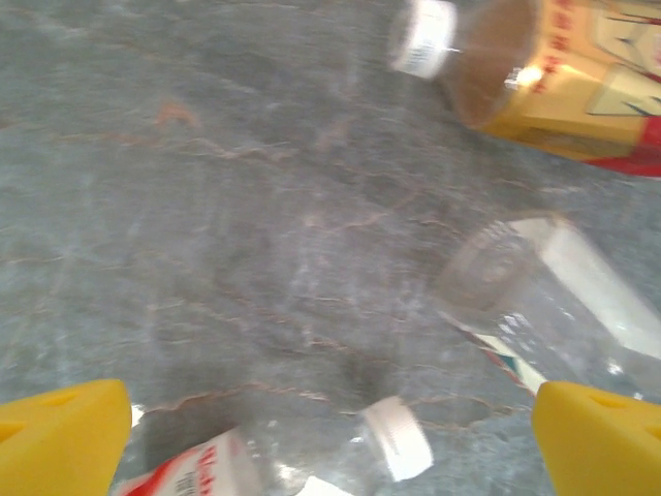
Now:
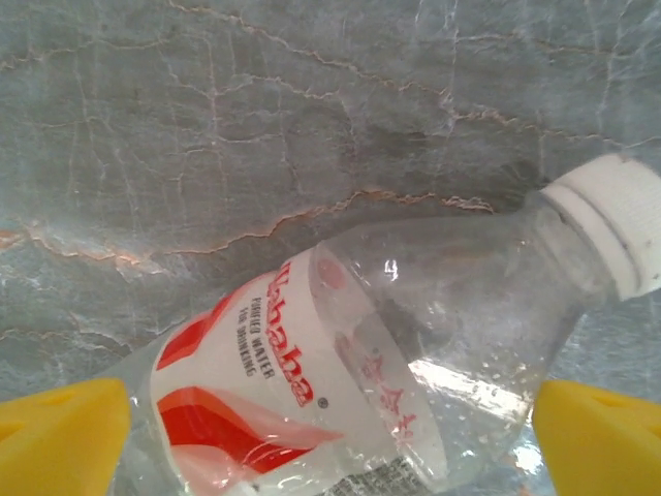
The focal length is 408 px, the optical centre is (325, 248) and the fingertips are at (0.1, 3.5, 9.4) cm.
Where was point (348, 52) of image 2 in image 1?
[250, 295]
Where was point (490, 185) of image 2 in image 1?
[328, 385]
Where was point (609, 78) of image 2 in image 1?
[394, 330]
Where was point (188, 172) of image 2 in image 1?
[121, 359]
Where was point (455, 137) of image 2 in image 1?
[310, 355]
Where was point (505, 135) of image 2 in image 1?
[338, 356]
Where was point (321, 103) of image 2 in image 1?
[228, 324]
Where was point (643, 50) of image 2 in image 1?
[410, 318]
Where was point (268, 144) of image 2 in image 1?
[186, 346]
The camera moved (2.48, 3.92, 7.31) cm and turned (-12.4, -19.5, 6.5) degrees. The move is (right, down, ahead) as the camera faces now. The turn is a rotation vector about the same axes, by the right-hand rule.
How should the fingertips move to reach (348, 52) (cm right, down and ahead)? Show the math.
Same point in image 1: (250, 295)
Lens distortion: small
With the camera's turn undone = (250, 295) rotated by (12.4, 19.5, -6.5) degrees = (391, 206)
Shift in y = 206 − 52 = 154 px
Pixels from centre = 206 − 248 = -42 px
Depth = (focal length × move down − pixels from centre × move ahead) ÷ shift = (408 × 3.92 − (-42) × 7.31) ÷ 154 = (1599.36 − (-307.02)) ÷ 154 = 1906.38 ÷ 154 = 12.4 cm
Right of the camera = (x − centre x) × depth ÷ focal length = (348 − 325) × 12.4 ÷ 408 = 0.7 cm
Down from the camera = (y − centre y) × depth ÷ focal length = (52 − 248) × 12.4 ÷ 408 = -6.0 cm
Offset = (right, down, depth) − fingertips = (0.7, -6.0, 12.4) − (0.1, 3.5, 9.4) = (0.6, -9.5, 3.0) cm
Between the fingers? no
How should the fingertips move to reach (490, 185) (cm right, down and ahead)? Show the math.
Same point in image 1: (328, 385)
Lens distortion: small
With the camera's turn undone = (328, 385) rotated by (12.4, 19.5, -6.5) degrees = (481, 288)
Shift in y = 288 − 185 = 103 px
Pixels from centre = 288 − 248 = 40 px
Depth = (focal length × move down − pixels from centre × move ahead) ÷ shift = (408 × 3.92 − 40 × 7.31) ÷ 103 = (1599.36 − 292.4) ÷ 103 = 1306.96 ÷ 103 = 12.7 cm
Right of the camera = (x − centre x) × depth ÷ focal length = (490 − 325) × 12.7 ÷ 408 = 5.1 cm
Down from the camera = (y − centre y) × depth ÷ focal length = (185 − 248) × 12.7 ÷ 408 = -2.0 cm
Offset = (right, down, depth) − fingertips = (5.1, -2.0, 12.7) − (0.1, 3.5, 9.4) = (5.0, -5.5, 3.3) cm
Between the fingers? no
